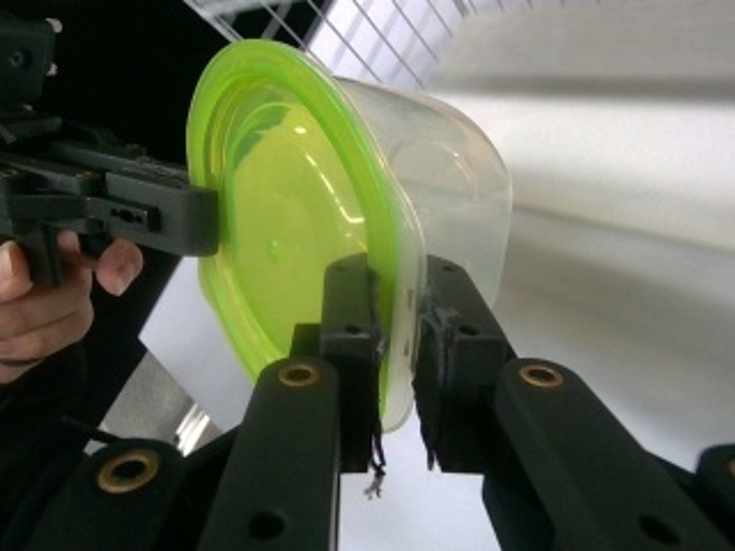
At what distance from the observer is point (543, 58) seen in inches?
13.71

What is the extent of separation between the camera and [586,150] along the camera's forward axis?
302mm

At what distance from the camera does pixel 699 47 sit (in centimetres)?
28.6

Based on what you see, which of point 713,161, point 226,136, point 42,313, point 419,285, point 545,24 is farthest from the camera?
point 545,24

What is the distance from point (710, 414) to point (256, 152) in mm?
226

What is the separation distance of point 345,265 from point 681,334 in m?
0.214

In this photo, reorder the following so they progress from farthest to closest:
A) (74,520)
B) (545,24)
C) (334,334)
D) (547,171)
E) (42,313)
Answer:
1. (545,24)
2. (547,171)
3. (42,313)
4. (334,334)
5. (74,520)

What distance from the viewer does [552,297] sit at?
294mm

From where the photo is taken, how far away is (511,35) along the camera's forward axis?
1.231ft

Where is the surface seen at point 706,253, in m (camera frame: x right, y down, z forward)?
(0.168, -0.011, 0.255)

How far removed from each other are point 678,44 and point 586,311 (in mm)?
163

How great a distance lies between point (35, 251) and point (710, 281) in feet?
1.001

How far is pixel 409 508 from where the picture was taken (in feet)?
0.965

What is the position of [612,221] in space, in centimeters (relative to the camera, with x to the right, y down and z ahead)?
(13.2, -2.9, 27.7)

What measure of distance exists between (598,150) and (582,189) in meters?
0.026

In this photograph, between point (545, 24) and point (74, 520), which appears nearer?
point (74, 520)

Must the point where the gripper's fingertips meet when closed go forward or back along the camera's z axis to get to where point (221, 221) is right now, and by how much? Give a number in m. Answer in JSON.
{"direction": "forward", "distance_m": 0.063}

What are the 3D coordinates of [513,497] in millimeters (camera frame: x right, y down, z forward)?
(18, 28, 63)

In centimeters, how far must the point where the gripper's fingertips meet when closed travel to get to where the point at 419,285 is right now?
1.4

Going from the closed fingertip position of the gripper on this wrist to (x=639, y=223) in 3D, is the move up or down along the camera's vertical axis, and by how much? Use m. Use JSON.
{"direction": "up", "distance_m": 0.033}

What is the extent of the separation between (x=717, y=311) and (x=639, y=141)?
0.334 ft

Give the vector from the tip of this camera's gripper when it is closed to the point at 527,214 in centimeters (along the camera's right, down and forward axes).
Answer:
(9.8, -4.5, 21.1)

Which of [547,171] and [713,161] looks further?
[547,171]

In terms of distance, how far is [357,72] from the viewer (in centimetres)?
49.0

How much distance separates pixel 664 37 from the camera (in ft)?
0.986

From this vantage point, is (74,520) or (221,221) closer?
(74,520)

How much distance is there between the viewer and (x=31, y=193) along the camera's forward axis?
16.1 centimetres
